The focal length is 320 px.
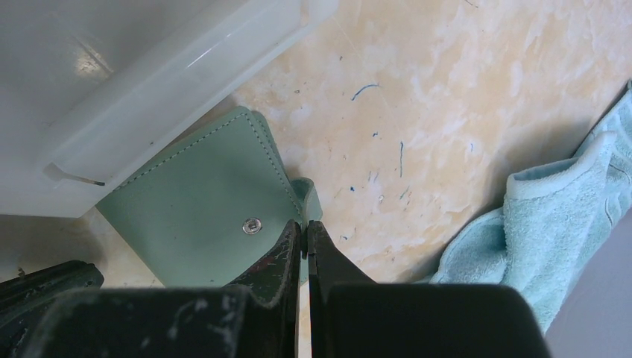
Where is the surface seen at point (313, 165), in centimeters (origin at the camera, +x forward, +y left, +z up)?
(18.0, 0.2, 0.9)

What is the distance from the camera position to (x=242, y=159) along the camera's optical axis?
14.4 centimetres

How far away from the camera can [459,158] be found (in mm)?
234

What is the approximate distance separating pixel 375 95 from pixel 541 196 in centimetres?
15.7

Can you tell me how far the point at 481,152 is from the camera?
0.243m

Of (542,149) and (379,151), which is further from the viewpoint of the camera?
(542,149)

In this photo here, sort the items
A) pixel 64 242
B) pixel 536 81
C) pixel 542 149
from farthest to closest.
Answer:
pixel 542 149 > pixel 536 81 > pixel 64 242

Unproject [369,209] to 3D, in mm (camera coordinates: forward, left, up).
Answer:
(212, -35, -19)

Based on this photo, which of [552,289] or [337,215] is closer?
[337,215]

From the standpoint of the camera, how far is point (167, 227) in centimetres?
14.3

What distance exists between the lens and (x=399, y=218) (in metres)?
0.229

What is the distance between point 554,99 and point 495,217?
0.109 meters

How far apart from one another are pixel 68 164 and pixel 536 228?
295 mm

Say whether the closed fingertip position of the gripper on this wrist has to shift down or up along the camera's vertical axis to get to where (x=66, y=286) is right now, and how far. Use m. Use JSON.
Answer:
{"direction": "down", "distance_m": 0.021}

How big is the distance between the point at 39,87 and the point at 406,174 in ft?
0.627

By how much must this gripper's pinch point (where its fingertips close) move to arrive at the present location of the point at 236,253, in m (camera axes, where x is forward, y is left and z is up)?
(0.008, 0.035, -0.015)

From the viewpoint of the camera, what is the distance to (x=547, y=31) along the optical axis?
22.9cm

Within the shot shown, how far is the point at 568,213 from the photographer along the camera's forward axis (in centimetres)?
25.8

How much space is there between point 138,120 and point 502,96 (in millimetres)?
236

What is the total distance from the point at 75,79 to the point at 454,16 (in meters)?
0.193

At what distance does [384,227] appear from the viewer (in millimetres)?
224

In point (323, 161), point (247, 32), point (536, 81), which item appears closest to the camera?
point (247, 32)

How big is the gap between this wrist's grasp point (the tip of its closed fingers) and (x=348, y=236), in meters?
0.069

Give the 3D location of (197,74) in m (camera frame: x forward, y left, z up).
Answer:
(0.100, 0.037, 0.033)

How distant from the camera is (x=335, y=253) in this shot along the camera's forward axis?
10.2 cm

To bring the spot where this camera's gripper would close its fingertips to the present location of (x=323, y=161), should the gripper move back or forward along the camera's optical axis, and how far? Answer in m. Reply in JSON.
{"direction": "forward", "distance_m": 0.033}

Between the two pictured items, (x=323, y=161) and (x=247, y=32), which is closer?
(x=247, y=32)
